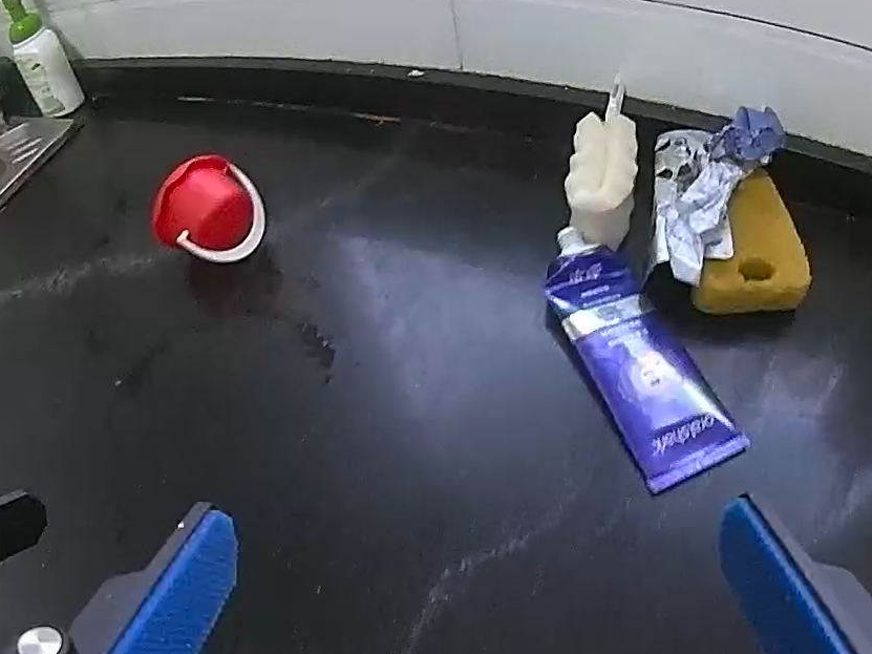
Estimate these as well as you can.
If this photo were printed and then turned round through a half circle, which side would the white squeezed bottle at (599,181) be on, right or left? Answer: Left.
If a bug swapped left and right in a detector, which object would it wrongly call the right one, the white squeezed bottle at (599,181) or the yellow sponge? Answer: The white squeezed bottle.
If the yellow sponge were packed so it is in the same image column as the green-capped soap bottle at (42,61), would that mean pushing it left? Answer: Yes.
Suppose the image is a map with north at the bottom. Is the green-capped soap bottle at (42,61) north of the yellow sponge? Answer: No.
Making a collage where they overlap and the real depth order is kept, which of the yellow sponge or the green-capped soap bottle at (42,61) goes behind? Answer: The green-capped soap bottle.
Reading the image from its right edge, does the green-capped soap bottle at (42,61) come later than the blue tube? Answer: Yes.
